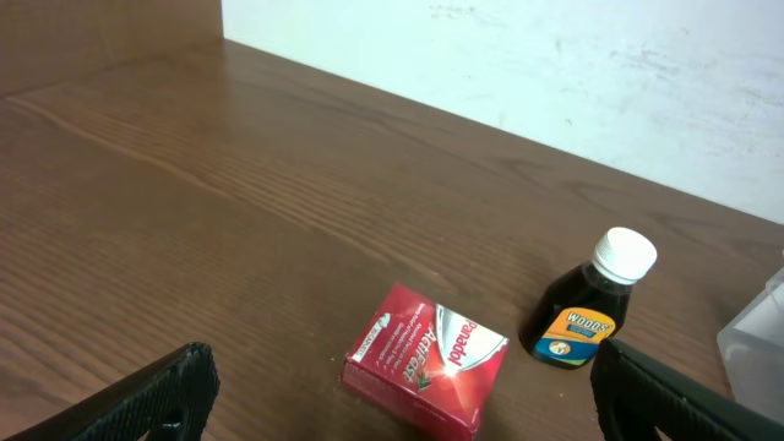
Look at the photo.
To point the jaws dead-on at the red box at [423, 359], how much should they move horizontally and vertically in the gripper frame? right 0.7 inches, down 4.3 inches
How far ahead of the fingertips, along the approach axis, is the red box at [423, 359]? 4.3 inches
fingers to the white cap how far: 7.6 inches
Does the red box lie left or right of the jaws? right
